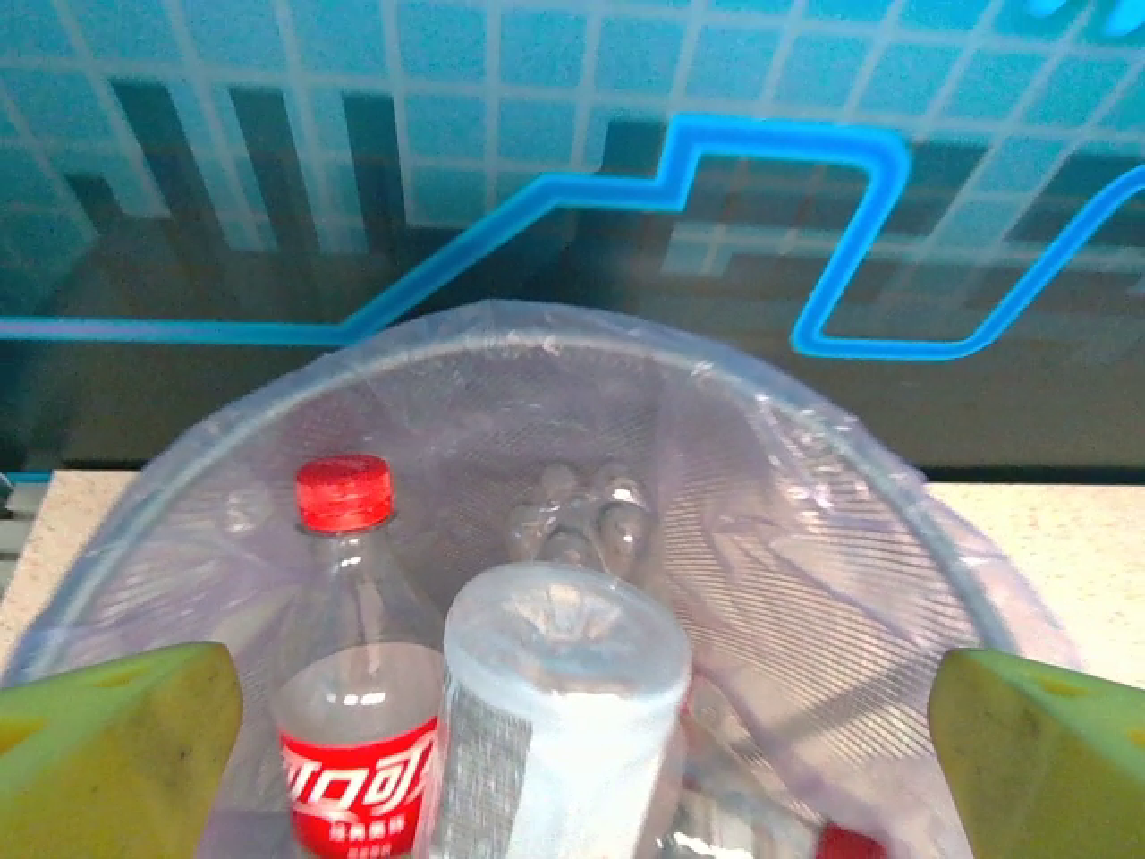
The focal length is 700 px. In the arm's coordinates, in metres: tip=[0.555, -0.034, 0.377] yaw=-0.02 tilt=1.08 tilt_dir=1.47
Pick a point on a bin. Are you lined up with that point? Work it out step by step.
Bin: at (856, 469)
Spot straight below the gripper: (531, 779)
Offset right in the picture ≈ 0.097 m
Offset up in the picture ≈ 0.089 m
Picture right, in the arm's axes = (cos(yaw), sin(yaw)) = (cos(-0.02), sin(-0.02)) = (1.000, -0.020)
Picture up, in the arm's axes = (-sin(yaw), cos(yaw)) = (0.020, 1.000)
Move = offset right · picture right + offset up · picture up = 0.097 · (1.000, -0.020) + 0.089 · (0.020, 1.000) = (0.099, 0.087) m
Target = tip + move = (0.555, -0.034) + (0.099, 0.087) = (0.654, 0.053) m
Length of the move = √(0.099² + 0.087²) = 0.132 m
Lined up (within 0.02 m)? 0.132 ≥ 0.02, so no
